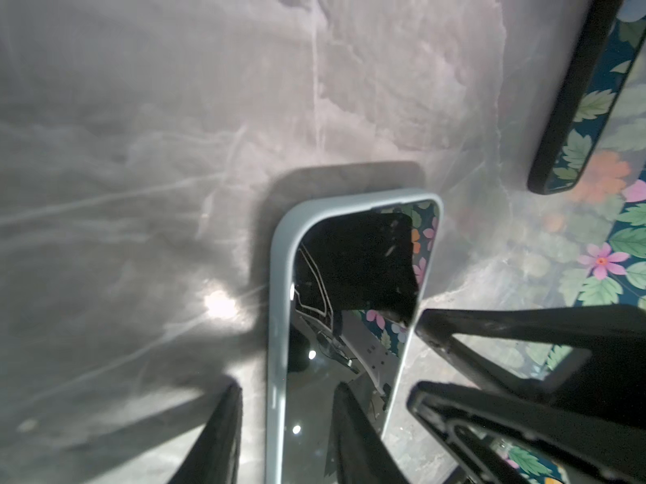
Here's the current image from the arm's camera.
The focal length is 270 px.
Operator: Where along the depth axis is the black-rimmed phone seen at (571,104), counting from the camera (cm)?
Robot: 17
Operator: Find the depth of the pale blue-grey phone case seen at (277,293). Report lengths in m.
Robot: 0.08
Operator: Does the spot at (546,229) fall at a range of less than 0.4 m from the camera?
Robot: yes
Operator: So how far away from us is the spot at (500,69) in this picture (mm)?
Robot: 130
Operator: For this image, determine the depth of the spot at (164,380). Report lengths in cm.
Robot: 7
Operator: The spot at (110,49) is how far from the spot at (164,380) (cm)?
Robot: 8
